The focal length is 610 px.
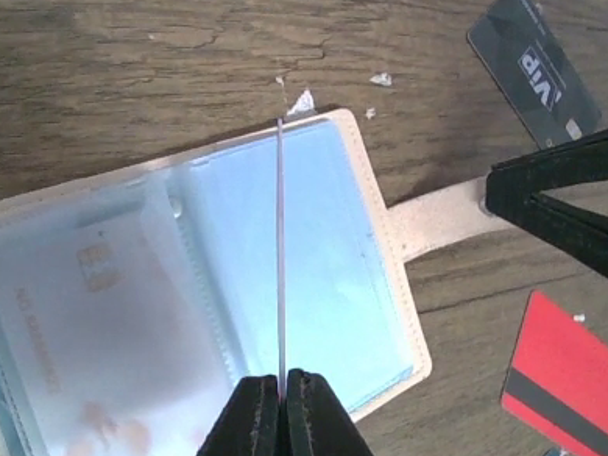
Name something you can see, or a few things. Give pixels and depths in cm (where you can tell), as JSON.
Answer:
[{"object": "clear sleeve", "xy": [328, 261]}, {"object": "credit cards", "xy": [569, 377], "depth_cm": 28.3}]

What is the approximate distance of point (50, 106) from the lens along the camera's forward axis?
17.2cm

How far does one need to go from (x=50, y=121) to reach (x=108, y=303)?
5.5 centimetres

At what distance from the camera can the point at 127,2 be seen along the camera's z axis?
0.188 m

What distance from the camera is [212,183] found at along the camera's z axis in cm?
19.0

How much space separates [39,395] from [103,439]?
21 mm

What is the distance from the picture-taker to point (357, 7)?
239 millimetres

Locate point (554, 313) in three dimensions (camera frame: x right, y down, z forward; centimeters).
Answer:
(11.3, 3.8, 28.2)

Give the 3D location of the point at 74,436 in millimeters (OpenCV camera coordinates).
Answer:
(-61, 55, 163)

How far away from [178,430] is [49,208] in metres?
0.073

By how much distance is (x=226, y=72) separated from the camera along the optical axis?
0.205 metres

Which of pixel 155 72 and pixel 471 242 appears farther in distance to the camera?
pixel 471 242

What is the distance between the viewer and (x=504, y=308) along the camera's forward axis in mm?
265

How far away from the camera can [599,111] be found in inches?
12.57

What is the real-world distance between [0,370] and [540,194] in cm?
18.5

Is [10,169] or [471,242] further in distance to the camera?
[471,242]

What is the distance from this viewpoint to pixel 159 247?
179 mm

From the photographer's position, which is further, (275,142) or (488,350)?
(488,350)
